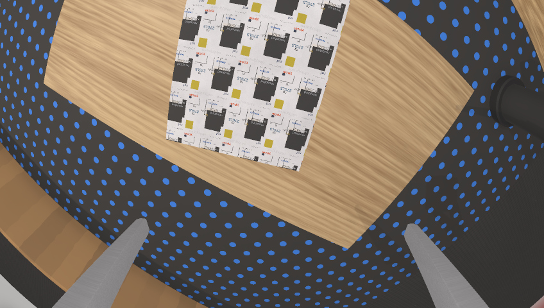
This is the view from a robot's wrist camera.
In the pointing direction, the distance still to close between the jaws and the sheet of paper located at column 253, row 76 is 27.7 cm.
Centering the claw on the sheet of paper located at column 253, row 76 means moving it 3.4 cm left and 1.8 cm up.
